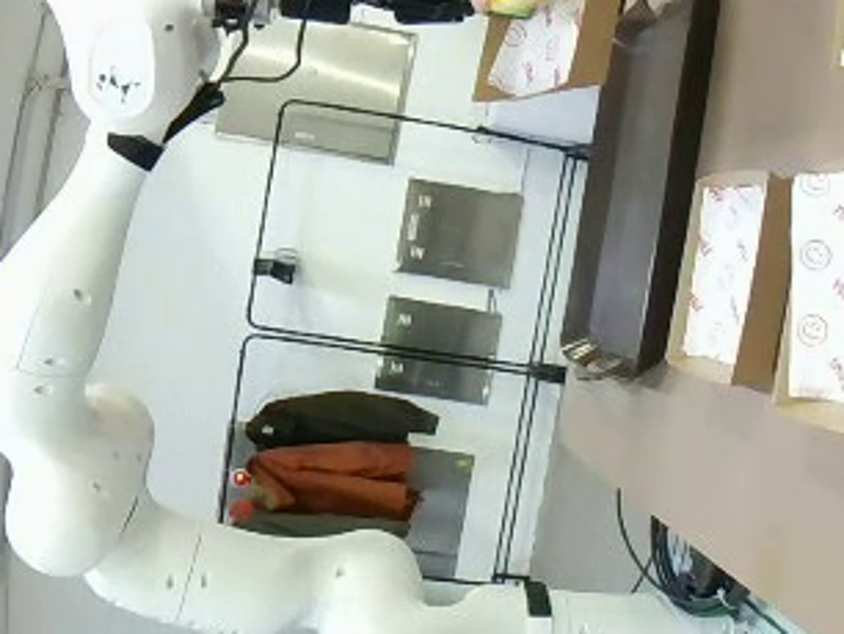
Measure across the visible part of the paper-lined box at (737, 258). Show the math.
Physical size ≈ 14.7 cm
Endpoints: (717, 382), (751, 176)
Apparent size = √((751 - 717)² + (382 - 176)²) = 209 px
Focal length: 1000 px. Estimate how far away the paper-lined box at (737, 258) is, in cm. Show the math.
Depth = focal length · physical size / apparent size = 1000 · 14.7 / 209 = 70.3 cm
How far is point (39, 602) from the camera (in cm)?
409.7
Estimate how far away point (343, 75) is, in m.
4.29
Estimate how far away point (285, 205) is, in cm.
426.7
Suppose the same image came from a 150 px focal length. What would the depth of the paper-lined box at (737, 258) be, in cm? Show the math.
Depth = focal length · physical size / apparent size = 150 · 14.7 / 209 = 10.6 cm
